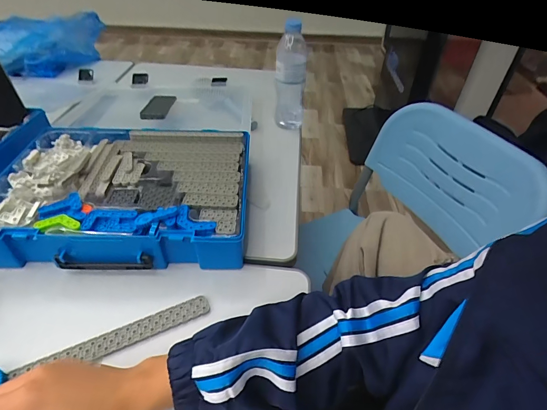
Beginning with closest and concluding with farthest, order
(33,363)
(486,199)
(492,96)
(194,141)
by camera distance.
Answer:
1. (33,363)
2. (194,141)
3. (486,199)
4. (492,96)

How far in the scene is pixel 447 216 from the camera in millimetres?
783

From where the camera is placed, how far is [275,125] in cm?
73.7

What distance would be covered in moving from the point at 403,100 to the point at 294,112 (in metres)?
0.947

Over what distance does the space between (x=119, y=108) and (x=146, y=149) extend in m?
0.340

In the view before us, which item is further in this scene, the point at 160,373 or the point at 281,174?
the point at 281,174

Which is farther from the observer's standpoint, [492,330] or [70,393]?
[70,393]

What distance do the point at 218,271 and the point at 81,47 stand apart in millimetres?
921

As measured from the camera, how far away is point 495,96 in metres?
1.336

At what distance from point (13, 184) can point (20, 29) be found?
0.832 metres

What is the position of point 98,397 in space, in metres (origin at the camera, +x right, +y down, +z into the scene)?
(-0.143, 0.158, 0.276)

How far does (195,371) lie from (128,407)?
61mm

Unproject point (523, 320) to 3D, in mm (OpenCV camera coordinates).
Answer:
(149, 69, 201)

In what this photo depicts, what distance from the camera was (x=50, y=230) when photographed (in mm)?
422

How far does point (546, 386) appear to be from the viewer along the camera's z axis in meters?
0.182

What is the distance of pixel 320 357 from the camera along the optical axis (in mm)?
330

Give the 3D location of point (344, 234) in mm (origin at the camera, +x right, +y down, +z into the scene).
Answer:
(192, 81, 913)

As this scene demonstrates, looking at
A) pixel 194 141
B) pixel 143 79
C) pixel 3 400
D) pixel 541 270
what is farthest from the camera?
pixel 143 79

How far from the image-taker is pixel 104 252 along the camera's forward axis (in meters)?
0.441

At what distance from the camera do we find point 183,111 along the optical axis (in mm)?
797

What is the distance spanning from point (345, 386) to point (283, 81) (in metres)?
0.536

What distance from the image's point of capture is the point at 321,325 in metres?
0.343

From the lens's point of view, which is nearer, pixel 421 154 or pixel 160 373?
pixel 160 373
